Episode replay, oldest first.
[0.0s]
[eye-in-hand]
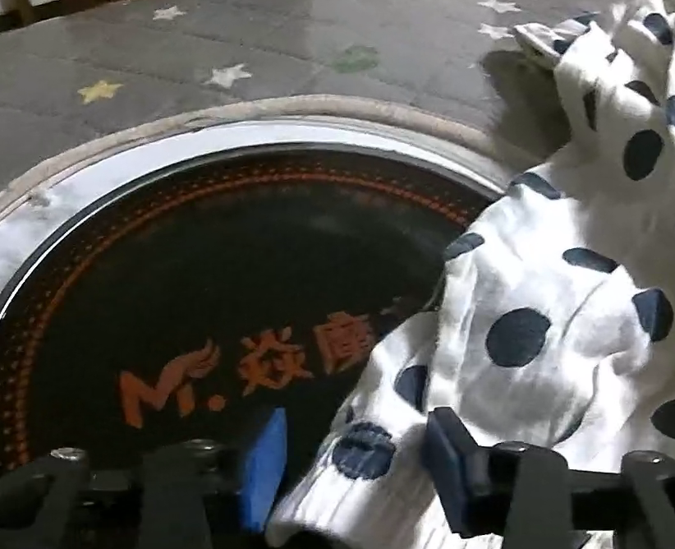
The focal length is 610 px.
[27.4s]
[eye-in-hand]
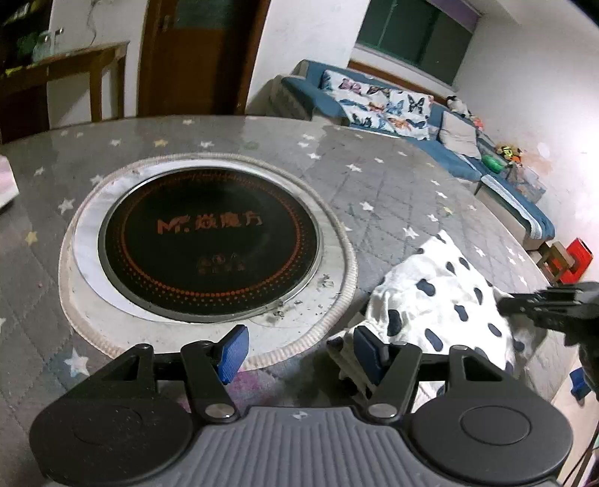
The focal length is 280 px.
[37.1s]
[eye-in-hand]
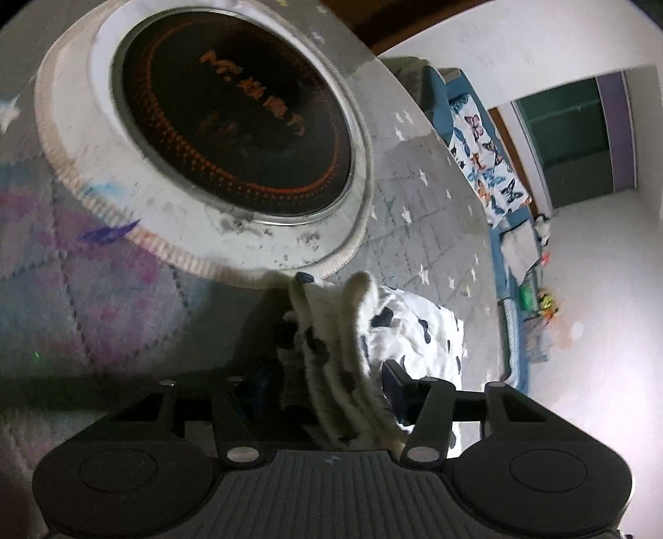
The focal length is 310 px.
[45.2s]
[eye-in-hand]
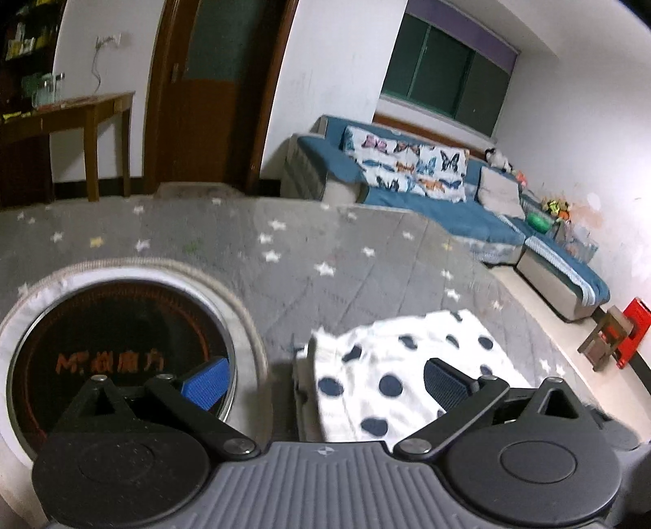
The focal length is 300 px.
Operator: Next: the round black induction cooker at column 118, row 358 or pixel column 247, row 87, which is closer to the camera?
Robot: the round black induction cooker at column 118, row 358
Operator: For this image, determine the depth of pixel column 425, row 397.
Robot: 21.9 cm
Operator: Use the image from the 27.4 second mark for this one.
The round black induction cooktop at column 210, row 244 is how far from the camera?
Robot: 26.2 cm
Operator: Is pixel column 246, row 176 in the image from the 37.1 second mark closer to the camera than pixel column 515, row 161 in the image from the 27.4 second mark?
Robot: yep
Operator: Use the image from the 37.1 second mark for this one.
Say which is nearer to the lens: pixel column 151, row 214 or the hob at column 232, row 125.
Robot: pixel column 151, row 214
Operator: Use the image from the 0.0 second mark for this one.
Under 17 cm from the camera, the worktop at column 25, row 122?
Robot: nope
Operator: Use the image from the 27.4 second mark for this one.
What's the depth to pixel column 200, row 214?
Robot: 29.0 cm
